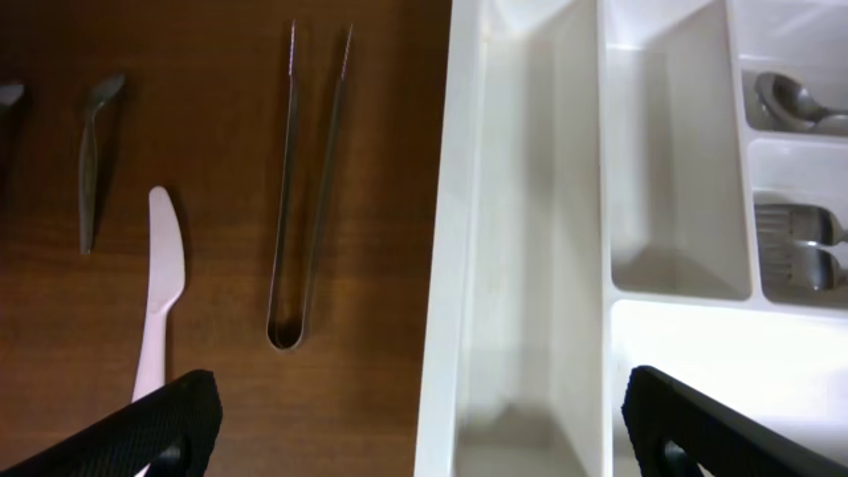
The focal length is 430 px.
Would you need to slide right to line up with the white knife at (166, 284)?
no
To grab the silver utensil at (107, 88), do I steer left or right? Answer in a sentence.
In this image, the silver utensil at (107, 88) sits on the gripper's left.
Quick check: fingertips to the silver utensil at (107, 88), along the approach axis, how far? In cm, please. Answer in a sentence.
In the pointing direction, the distance still to close between the jaws and the silver utensil at (107, 88) is 24.3 centimetres.
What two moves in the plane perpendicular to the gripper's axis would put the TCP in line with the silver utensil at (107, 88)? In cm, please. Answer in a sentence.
To line the gripper up with the silver utensil at (107, 88) in its own frame, it should move 22.2 centimetres to the left and 3.7 centimetres up.
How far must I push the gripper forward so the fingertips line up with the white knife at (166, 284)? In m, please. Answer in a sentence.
The approach depth from the fingertips to the white knife at (166, 284) is about 0.156 metres.
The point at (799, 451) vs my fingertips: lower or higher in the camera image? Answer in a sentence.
The point at (799, 451) is lower in the camera image.
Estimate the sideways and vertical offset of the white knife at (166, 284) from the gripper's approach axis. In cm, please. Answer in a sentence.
The sideways and vertical offset from the gripper's axis to the white knife at (166, 284) is 16.1 centimetres to the left and 7.0 centimetres down.
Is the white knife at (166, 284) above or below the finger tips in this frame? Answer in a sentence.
In the frame, the white knife at (166, 284) is above the finger tips.
